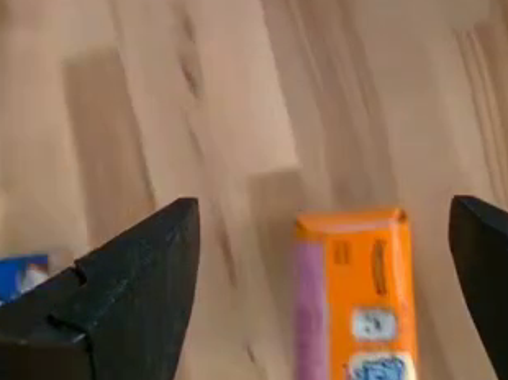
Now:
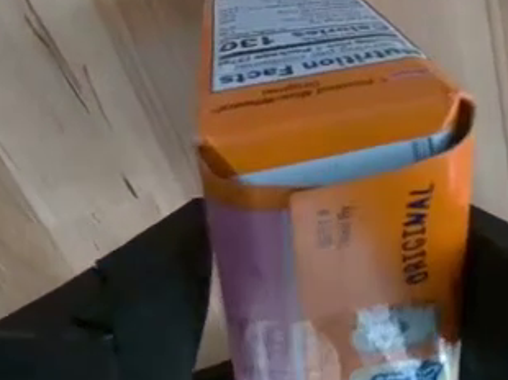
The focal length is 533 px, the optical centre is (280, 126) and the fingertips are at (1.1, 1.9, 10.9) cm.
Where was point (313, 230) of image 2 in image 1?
[332, 254]
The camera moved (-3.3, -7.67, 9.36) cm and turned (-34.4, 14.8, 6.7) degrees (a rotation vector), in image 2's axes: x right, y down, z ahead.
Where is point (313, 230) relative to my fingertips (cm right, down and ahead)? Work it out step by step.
Match in image 1: (332, 254)
Lens distortion: small
With the camera's turn undone = (332, 254) rotated by (34.4, -14.8, -6.7) degrees = (184, -78)
Disparity in y = -78 - 230 = -308 px
Pixels from centre = -78 - 126 = -204 px
Depth = (focal length * move down - pixels from centre * move ahead) / disparity = (533 * (-7.67) - (-204) * 9.36) / (-308) = (-4088.11 - (-1909.44)) / (-308) = -2178.67 / (-308) = 7.1 cm
Right of the camera = (x - centre x) * depth / focal length = (313 - 280) * 7.1 / 533 = 0.4 cm
Down from the camera = (y - centre y) * depth / focal length = (230 - 126) * 7.1 / 533 = 1.4 cm
Offset = (right, down, depth) - fingertips = (0.4, 1.4, 7.1) - (1.1, 1.9, 10.9) = (-0.7, -0.5, -3.8) cm
Between the fingers? maybe
